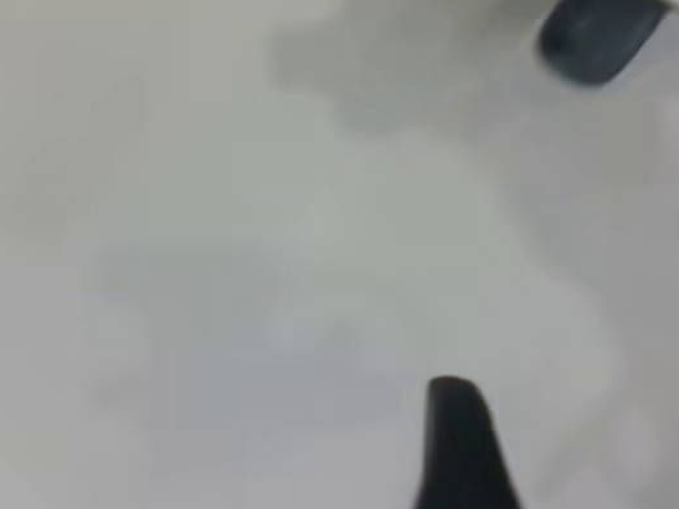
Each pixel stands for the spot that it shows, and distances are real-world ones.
need distance the point at (522,294) to the point at (603,303) 36 millimetres
Where along the depth axis is the point at (603,303), counting from the camera? 370 millimetres
is the point at (536,429) closer than 790 millimetres to the camera
Answer yes or no. Yes
Estimate how far from the lens the point at (563,350) is. 386 millimetres
What's the distance from my viewpoint to the point at (522,294)? 375 millimetres
